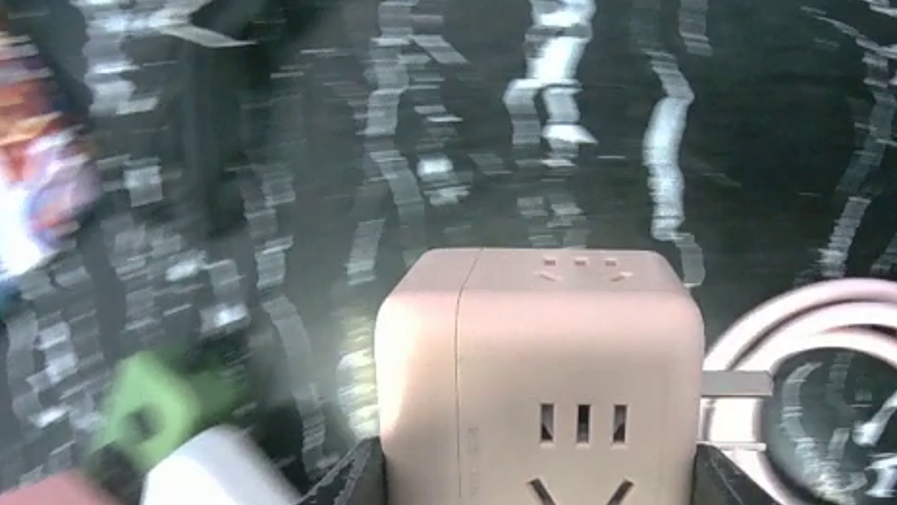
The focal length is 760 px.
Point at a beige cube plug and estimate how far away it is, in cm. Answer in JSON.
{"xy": [541, 371], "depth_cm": 12.9}
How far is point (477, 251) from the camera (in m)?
0.157
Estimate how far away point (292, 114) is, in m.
0.319
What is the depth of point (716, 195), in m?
0.263
